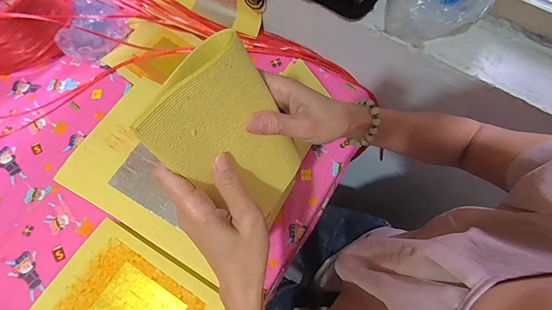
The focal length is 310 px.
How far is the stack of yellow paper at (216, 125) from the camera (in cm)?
27.7
